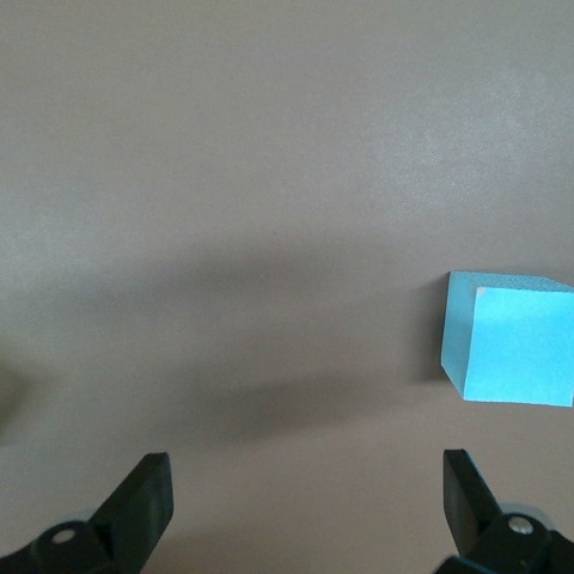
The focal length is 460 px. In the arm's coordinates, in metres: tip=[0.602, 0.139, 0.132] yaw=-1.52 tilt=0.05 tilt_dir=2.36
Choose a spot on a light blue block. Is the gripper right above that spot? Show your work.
Light blue block: pixel (516, 337)
Going straight down, the gripper lands at: (328, 349)
Gap right in the image: about 0.099 m
Gap up in the image: about 0.023 m
Image right, in the arm's axes = (cos(yaw), sin(yaw)) = (cos(-1.52), sin(-1.52)) = (0.051, -0.999)
Image up, in the arm's axes = (-sin(yaw), cos(yaw)) = (0.999, 0.051)
Move = gap right * image right + gap up * image up = 0.099 * (0.051, -0.999) + 0.023 * (0.999, 0.051) = (0.028, -0.098) m
Target = tip + move = (0.602, 0.139) + (0.028, -0.098) = (0.630, 0.041) m
Distance to move = sqrt(0.028^2 + (-0.098)^2) = 0.102 m
Lined up (within 0.02 m)? 0.102 >= 0.02, so no
